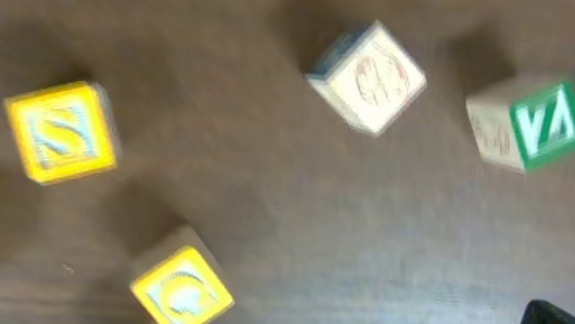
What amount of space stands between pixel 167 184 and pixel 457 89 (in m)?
0.142

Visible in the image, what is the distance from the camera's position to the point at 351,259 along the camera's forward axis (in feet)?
0.817

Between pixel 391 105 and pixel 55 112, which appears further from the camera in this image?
pixel 391 105

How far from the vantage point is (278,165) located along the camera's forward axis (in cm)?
23.2

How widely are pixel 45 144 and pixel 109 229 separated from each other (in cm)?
5.6

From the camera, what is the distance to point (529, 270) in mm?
273

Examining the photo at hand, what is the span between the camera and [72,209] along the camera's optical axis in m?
0.214

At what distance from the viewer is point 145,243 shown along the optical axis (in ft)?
0.735

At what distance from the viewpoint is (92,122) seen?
180 mm

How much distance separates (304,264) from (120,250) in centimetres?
8.6

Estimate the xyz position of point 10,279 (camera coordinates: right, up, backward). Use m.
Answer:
(-0.123, -0.052, -0.212)

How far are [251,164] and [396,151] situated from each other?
2.72 inches

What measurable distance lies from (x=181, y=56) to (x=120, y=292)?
110mm

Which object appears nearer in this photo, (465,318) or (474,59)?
(474,59)

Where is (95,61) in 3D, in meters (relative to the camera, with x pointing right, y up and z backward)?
(-0.081, 0.042, -0.205)

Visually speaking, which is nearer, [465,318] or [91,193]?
[91,193]

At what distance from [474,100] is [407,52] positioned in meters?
0.038

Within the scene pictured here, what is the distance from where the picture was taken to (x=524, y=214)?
0.266 metres

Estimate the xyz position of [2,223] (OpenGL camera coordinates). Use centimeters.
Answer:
(-12.4, -2.7, -20.7)

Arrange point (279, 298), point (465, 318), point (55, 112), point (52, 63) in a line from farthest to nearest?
point (465, 318)
point (279, 298)
point (52, 63)
point (55, 112)

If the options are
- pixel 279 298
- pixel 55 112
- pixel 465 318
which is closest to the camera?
pixel 55 112

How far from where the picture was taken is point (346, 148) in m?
0.238

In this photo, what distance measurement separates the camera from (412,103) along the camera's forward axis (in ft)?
0.793
